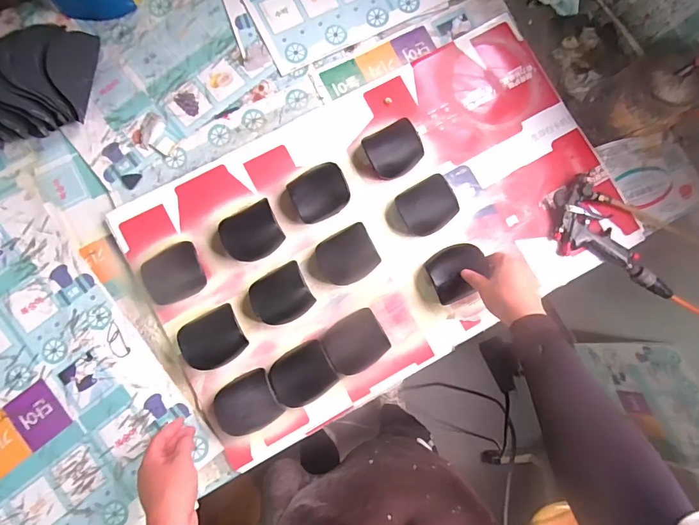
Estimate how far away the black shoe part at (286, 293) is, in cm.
62.5
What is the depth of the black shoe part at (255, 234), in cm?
63.9
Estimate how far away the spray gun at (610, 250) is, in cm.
68.1
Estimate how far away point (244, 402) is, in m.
0.588
